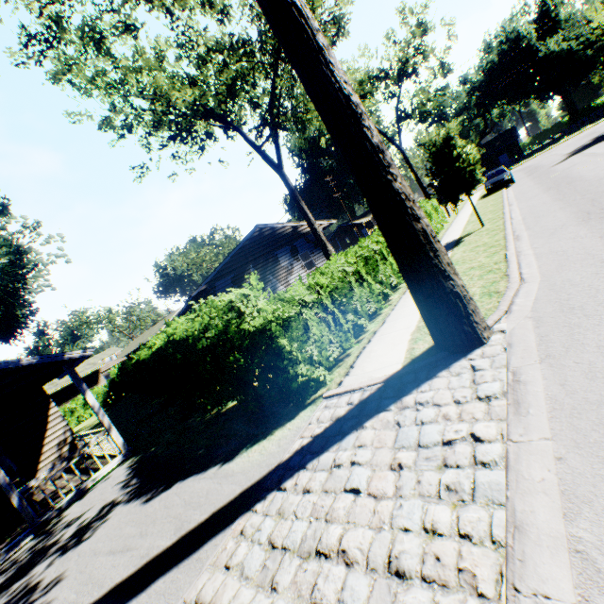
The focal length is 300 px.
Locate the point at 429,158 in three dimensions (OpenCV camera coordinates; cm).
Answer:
(607, -684, 1434)

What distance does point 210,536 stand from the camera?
415cm

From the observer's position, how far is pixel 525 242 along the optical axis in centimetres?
884

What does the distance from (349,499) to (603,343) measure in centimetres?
351

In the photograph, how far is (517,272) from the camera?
693 cm

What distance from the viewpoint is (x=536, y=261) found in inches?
277

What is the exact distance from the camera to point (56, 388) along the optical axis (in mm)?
36406

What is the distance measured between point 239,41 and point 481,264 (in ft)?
61.7

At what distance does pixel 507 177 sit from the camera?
23.4 m

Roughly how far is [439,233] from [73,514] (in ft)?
71.8

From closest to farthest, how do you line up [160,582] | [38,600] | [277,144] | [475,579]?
[475,579] < [160,582] < [38,600] < [277,144]

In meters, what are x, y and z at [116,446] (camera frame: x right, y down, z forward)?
(-6.34, 4.95, 10.32)

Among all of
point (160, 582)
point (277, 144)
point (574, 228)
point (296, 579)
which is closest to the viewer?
point (296, 579)

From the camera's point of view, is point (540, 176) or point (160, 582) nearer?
point (160, 582)

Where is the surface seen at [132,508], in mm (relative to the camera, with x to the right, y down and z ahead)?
(-3508, 4270, 6254)

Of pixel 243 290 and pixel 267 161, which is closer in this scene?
pixel 243 290

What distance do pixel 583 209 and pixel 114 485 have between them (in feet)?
50.0

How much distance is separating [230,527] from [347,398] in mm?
2695

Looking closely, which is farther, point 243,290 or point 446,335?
point 243,290

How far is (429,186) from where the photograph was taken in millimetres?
14266

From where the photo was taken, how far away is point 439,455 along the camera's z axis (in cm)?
332

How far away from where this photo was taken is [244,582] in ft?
10.3

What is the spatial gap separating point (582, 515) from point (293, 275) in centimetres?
2093
